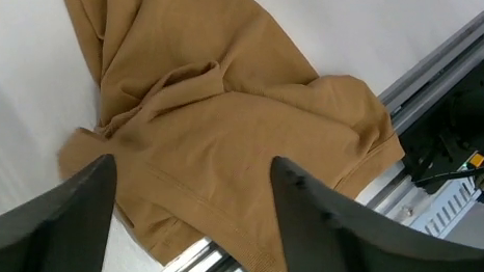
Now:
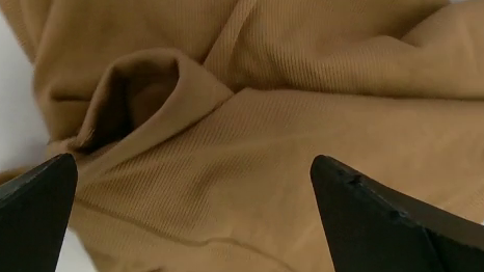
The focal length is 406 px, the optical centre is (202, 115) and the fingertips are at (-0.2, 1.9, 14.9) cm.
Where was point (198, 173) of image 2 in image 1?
[204, 142]
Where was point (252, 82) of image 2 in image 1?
[234, 90]
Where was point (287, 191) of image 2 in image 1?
[248, 165]
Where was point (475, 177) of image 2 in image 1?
[343, 164]
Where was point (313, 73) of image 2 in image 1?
[263, 93]
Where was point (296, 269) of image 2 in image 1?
[247, 230]
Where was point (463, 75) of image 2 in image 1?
[332, 109]
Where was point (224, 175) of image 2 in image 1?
[216, 145]
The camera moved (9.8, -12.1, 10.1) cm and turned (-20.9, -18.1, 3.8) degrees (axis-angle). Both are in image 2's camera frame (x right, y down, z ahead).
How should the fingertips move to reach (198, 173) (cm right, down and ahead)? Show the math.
Same point in image 1: (204, 142)
Lens distortion: small
With the camera's turn undone = (204, 142) rotated by (20.9, 18.1, -3.8) degrees = (338, -19)
Disparity in y = -19 - 173 = -192 px
Pixels from centre = -19 - 115 = -134 px
Depth = (focal length × move down - pixels from centre × move ahead) / disparity = (406 × (-12.1) - (-134) × 10.1) / (-192) = (-4912.6 - (-1353.4)) / (-192) = -3559.2 / (-192) = 18.5 cm
Right of the camera = (x - centre x) × depth / focal length = (198 - 202) × 18.5 / 406 = -0.2 cm
Down from the camera = (y - centre y) × depth / focal length = (173 - 115) × 18.5 / 406 = 2.6 cm
Offset = (right, down, depth) - fingertips = (-0.2, 2.6, 18.5) - (-0.2, 1.9, 14.9) = (0.0, 0.7, 3.6) cm
Between the fingers? no
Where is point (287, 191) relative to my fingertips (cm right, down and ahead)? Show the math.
Same point in image 1: (248, 165)
Lens distortion: small
With the camera's turn undone = (248, 165) rotated by (20.9, 18.1, -3.8) degrees = (390, 3)
Disparity in y = 3 - 191 = -188 px
Pixels from centre = 3 - 115 = -112 px
Depth = (focal length × move down - pixels from centre × move ahead) / disparity = (406 × (-12.1) - (-112) × 10.1) / (-188) = (-4912.6 - (-1131.2)) / (-188) = -3781.4 / (-188) = 20.1 cm
Right of the camera = (x - centre x) × depth / focal length = (287 - 202) × 20.1 / 406 = 4.2 cm
Down from the camera = (y - centre y) × depth / focal length = (191 - 115) × 20.1 / 406 = 3.8 cm
Offset = (right, down, depth) - fingertips = (4.2, 3.8, 20.1) - (-0.2, 1.9, 14.9) = (4.4, 1.9, 5.2) cm
Between the fingers? no
